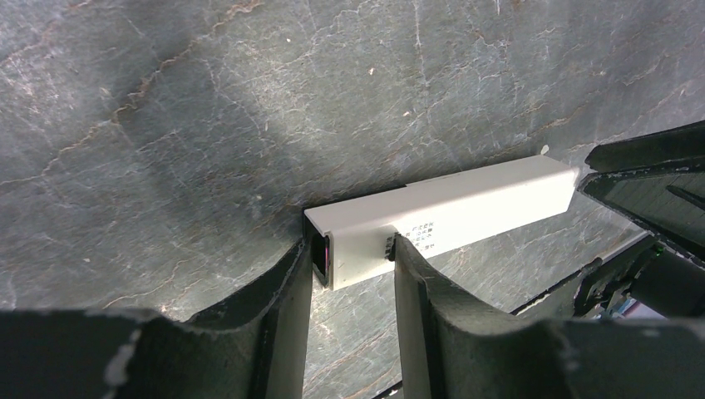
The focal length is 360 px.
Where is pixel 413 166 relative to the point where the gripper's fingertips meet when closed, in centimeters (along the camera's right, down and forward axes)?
(2.8, -3.5, 1.9)

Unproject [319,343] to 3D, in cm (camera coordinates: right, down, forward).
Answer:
(-2.1, 7.8, 19.4)

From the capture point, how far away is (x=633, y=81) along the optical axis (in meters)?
0.232

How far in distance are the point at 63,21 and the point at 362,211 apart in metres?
0.105

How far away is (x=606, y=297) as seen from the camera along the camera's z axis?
14.47 inches

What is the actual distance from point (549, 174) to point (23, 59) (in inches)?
8.18

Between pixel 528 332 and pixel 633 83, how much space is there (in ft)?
0.882

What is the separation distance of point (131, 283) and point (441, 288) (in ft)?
0.354

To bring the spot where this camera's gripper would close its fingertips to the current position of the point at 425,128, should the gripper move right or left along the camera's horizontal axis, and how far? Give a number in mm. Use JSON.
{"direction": "right", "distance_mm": 32}

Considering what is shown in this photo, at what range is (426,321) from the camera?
0.253 ft

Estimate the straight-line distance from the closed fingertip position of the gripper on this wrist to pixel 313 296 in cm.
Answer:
4.2

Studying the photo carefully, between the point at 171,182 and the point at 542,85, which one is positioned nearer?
the point at 171,182

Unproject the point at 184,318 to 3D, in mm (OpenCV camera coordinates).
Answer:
(-70, 48, 144)

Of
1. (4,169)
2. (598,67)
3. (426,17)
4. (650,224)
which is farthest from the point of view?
(598,67)

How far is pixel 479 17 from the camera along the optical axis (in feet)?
0.487

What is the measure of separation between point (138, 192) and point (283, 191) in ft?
0.159

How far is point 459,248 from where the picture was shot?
0.718 feet

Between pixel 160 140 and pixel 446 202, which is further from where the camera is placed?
pixel 446 202

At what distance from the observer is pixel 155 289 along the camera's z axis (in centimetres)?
13.2

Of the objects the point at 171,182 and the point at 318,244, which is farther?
the point at 318,244

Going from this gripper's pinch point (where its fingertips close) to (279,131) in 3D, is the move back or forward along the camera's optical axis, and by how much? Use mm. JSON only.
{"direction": "back", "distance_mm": 21}

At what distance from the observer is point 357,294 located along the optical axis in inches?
7.50

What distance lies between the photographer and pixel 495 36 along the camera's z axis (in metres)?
0.157

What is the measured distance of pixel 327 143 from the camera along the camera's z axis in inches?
5.51

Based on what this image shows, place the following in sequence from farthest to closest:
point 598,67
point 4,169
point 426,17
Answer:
point 598,67
point 426,17
point 4,169

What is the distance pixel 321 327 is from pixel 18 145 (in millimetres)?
143

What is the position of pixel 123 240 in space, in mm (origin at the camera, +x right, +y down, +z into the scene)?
(-78, 14, 118)
